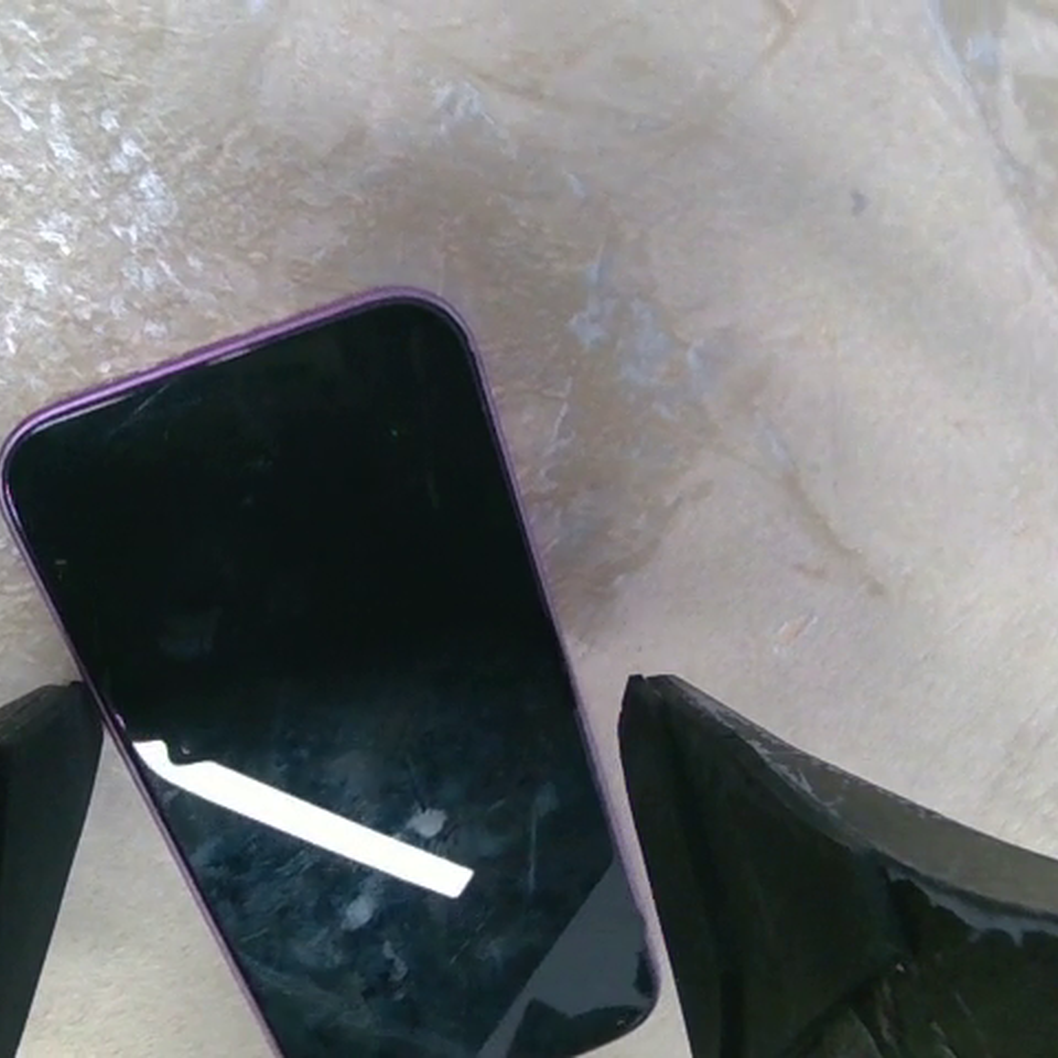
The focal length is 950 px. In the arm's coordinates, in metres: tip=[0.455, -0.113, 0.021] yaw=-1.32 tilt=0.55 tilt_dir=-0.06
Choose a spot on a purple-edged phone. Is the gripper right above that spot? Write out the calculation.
Purple-edged phone: pixel (322, 664)
Spot straight below the gripper: (361, 698)
Gap right in the image ≈ -0.006 m
Gap up in the image ≈ 0.009 m
Image right, in the arm's axes = (cos(yaw), sin(yaw)) = (cos(-1.32), sin(-1.32)) = (0.248, -0.969)
Image up, in the arm's axes = (-sin(yaw), cos(yaw)) = (0.969, 0.248)
Move = gap right · image right + gap up · image up = -0.006 · (0.248, -0.969) + 0.009 · (0.969, 0.248) = (0.007, 0.008) m
New position = tip + move = (0.455, -0.113) + (0.007, 0.008) = (0.462, -0.105) m
Distance to move = √(0.007² + 0.008²) = 0.011 m
Lined up (within 0.02 m)? 0.011 < 0.02, so yes
